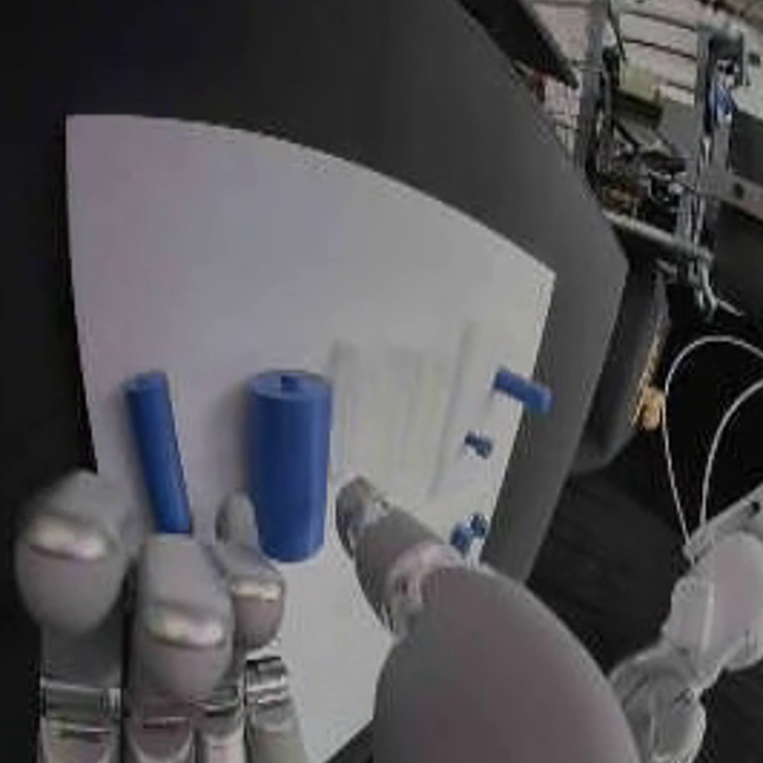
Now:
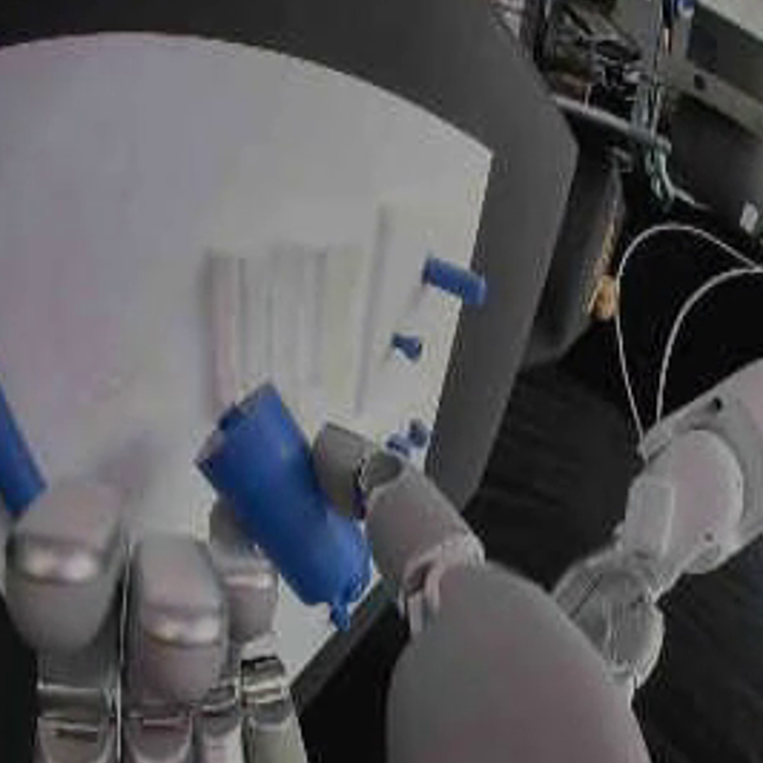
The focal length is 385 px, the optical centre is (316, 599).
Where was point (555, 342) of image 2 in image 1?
[603, 451]
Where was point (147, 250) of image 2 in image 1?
[293, 331]
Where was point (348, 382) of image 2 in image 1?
[428, 471]
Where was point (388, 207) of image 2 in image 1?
[471, 322]
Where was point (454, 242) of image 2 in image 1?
[521, 355]
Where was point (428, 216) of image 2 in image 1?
[502, 332]
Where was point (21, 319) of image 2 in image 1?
[193, 359]
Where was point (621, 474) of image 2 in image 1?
[666, 580]
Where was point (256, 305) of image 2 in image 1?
[367, 392]
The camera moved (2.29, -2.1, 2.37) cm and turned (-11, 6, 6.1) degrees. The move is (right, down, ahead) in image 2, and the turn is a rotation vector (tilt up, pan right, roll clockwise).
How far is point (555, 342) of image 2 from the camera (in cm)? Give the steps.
Same point in image 1: (603, 451)
Lens distortion: too large to triangulate
Depth by eye ≈ 110.1 cm
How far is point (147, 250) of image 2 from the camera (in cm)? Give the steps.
Same point in image 1: (293, 331)
Lens distortion: too large to triangulate
Depth by eye ≈ 10.6 cm
